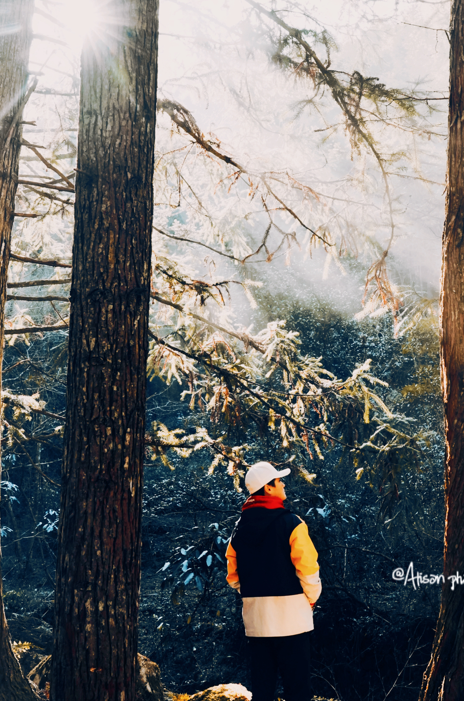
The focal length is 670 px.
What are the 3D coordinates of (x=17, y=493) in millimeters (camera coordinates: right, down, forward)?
(-3611, 2378, 11666)

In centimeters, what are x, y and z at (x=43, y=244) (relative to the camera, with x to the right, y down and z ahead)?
(-212, -120, 754)

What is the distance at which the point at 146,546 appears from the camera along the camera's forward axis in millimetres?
10575

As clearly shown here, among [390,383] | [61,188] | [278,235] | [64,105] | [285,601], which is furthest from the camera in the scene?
[278,235]

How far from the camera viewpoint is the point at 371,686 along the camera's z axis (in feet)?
24.9

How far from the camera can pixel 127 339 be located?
2.90 meters

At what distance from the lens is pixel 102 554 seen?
2.82 metres

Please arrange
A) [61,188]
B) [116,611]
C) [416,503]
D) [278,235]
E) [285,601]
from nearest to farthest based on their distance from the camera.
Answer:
[116,611]
[285,601]
[61,188]
[416,503]
[278,235]

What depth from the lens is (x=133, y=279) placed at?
2.92 meters

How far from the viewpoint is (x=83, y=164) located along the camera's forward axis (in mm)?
2908

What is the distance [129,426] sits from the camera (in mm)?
2892

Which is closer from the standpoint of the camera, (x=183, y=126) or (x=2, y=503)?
(x=183, y=126)

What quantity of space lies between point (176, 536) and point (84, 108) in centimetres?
859

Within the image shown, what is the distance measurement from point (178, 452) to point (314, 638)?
3.80m

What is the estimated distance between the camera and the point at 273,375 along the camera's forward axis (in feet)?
38.7

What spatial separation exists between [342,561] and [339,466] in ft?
5.98

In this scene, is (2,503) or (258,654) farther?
(2,503)

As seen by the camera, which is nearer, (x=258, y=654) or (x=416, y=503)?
(x=258, y=654)

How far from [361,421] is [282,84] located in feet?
11.0

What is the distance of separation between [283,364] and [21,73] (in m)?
3.51

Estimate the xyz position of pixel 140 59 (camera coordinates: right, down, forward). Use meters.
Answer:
(-0.42, -1.32, 2.96)

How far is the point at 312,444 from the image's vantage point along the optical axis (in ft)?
28.3

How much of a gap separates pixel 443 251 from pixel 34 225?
502 centimetres
